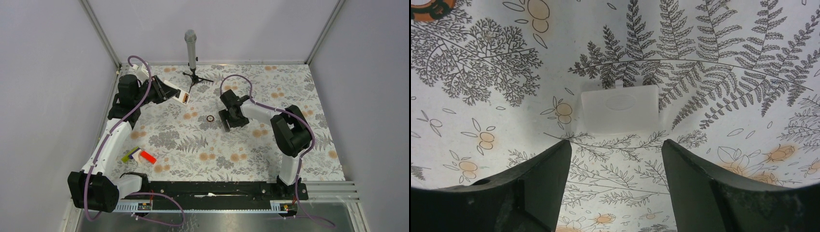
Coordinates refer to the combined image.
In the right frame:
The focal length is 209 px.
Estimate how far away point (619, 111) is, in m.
0.139
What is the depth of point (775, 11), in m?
0.113
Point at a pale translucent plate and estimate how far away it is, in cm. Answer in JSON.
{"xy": [620, 108], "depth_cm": 13.8}
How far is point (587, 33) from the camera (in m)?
0.113
